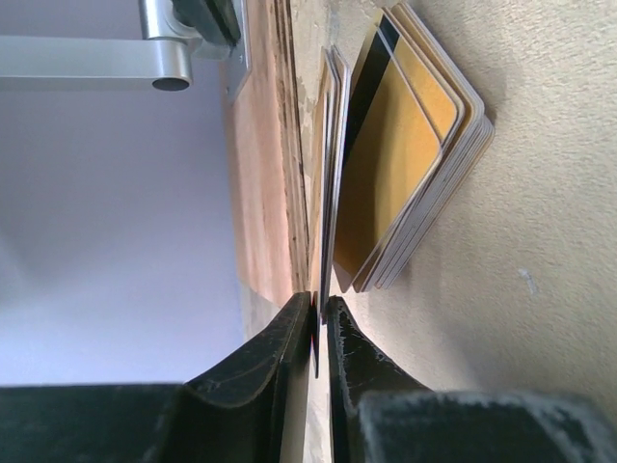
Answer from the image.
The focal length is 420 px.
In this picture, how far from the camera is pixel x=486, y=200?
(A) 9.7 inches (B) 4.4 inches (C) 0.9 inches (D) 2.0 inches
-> (B) 4.4 inches
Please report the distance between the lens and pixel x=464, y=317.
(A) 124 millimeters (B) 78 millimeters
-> (A) 124 millimeters
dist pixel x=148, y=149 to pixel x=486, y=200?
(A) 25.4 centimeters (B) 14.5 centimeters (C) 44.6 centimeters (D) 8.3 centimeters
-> (C) 44.6 centimeters
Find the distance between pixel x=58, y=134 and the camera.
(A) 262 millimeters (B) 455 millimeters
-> (B) 455 millimeters
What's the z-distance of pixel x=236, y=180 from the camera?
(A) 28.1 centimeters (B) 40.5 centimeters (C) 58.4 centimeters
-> (B) 40.5 centimeters
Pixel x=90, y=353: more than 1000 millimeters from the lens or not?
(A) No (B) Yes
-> (A) No
